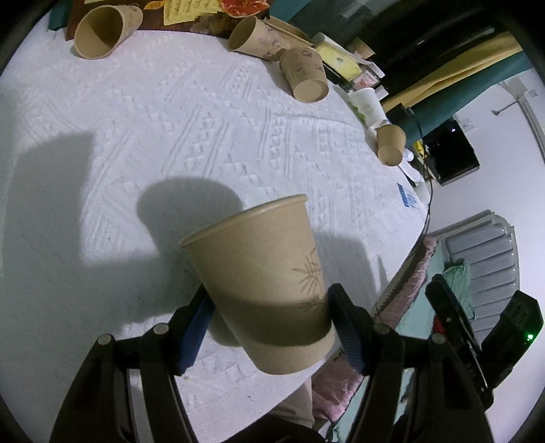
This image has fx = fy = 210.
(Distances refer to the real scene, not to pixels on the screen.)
* **point x=134, y=336 distance from point x=207, y=295:** 5 centimetres
* **3D distance between point x=417, y=105 and point x=363, y=140:** 82 centimetres
* **point x=417, y=105 range from camera:** 72 centimetres
* **closer one (point x=389, y=157, point x=134, y=336):** Point x=134, y=336
* **point-to-point distance point x=181, y=72–point x=389, y=157:** 39 centimetres
* **point x=207, y=295 z-depth:** 10 centimetres
